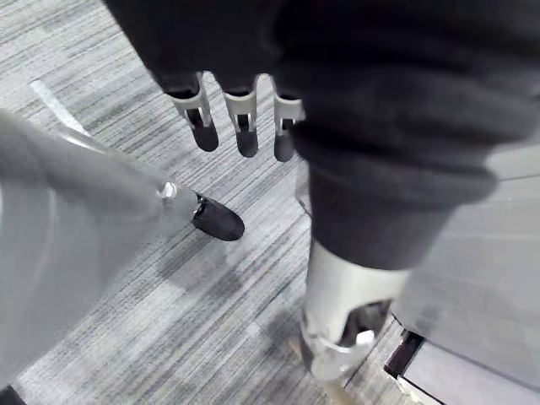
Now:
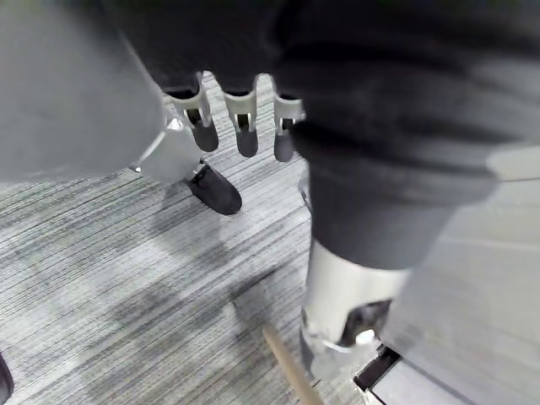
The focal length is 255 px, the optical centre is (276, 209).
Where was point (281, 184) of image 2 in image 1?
[278, 198]
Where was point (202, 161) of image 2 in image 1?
[199, 196]
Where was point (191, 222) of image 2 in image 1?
[200, 254]
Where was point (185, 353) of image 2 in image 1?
[220, 380]
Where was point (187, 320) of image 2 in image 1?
[216, 348]
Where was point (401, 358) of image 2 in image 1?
[425, 340]
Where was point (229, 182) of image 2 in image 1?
[228, 209]
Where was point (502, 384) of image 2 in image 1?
[524, 354]
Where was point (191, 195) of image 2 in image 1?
[194, 229]
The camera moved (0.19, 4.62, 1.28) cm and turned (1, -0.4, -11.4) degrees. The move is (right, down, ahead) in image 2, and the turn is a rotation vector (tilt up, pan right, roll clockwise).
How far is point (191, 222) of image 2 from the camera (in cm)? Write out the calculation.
Same point in image 1: (200, 254)
Lens distortion: small
Corrected for the turn = (200, 254) rotated by (-1, 0.4, 11.4) degrees = (194, 243)
Disparity in y = 243 - 222 = 21 px
Pixels from centre = 243 - 209 = 34 px
Depth = (focal length * move down - pixels from centre * move ahead) / disparity = (255 * 4.62 - 34 * 1.28) / 21 = (1178.1 - 43.52) / 21 = 1134.58 / 21 = 54.0 cm
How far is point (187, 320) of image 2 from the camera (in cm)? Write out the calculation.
Same point in image 1: (216, 348)
Lens distortion: small
Corrected for the turn = (216, 348) rotated by (-1, 0.4, 11.4) degrees = (190, 339)
Disparity in y = 339 - 320 = 19 px
Pixels from centre = 339 - 209 = 130 px
Depth = (focal length * move down - pixels from centre * move ahead) / disparity = (255 * 4.62 - 130 * 1.28) / 19 = (1178.1 - 166.4) / 19 = 1011.7 / 19 = 53.2 cm
